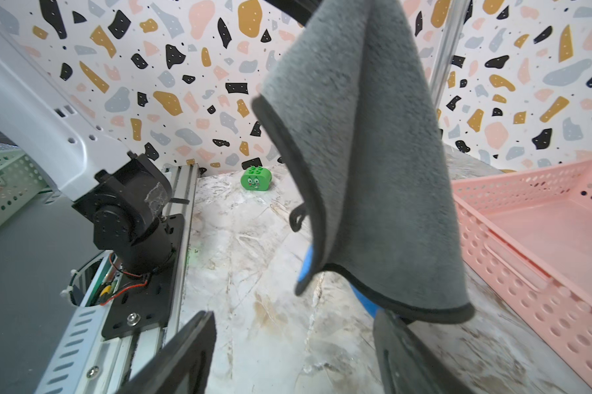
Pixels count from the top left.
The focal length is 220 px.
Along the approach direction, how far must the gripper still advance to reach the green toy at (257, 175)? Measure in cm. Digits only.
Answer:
37.6
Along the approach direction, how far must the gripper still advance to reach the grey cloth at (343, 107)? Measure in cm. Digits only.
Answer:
2.6
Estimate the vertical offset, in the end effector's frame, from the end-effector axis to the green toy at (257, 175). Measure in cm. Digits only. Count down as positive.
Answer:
9.0
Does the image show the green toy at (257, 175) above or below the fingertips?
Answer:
above
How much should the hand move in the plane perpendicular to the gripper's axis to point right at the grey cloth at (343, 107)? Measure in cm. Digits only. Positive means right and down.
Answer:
[1.7, -7.8]
